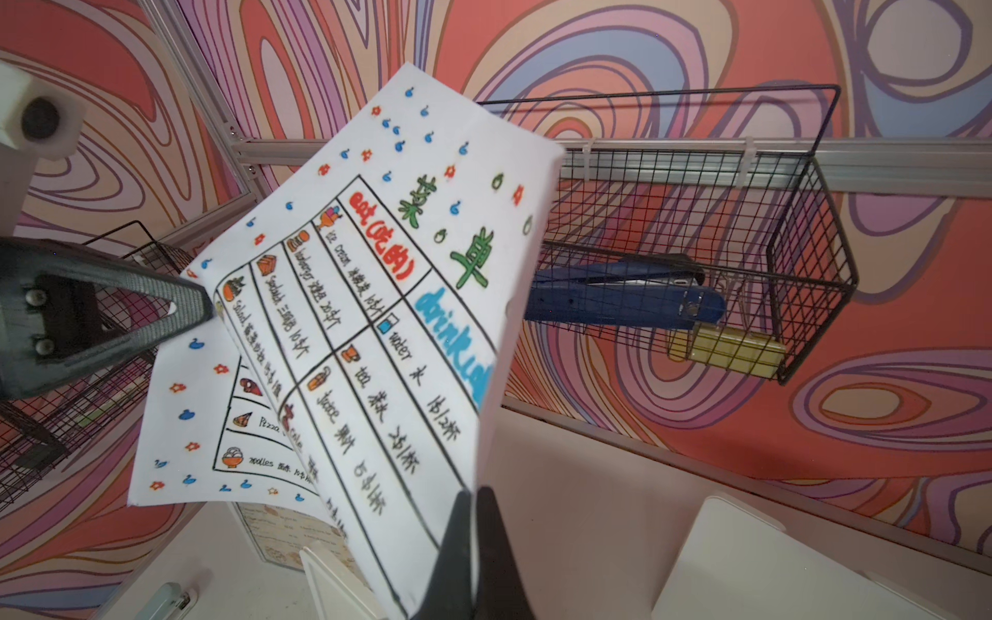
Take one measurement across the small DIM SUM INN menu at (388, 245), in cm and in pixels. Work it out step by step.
Physical span ~ 25.7 cm
Edges: (275, 503), (456, 93)
Apparent span = sqrt((456 - 275)**2 + (503 - 93)**2) = 448 px
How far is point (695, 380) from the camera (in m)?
0.51
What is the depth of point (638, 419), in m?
0.61
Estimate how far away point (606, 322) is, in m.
0.30
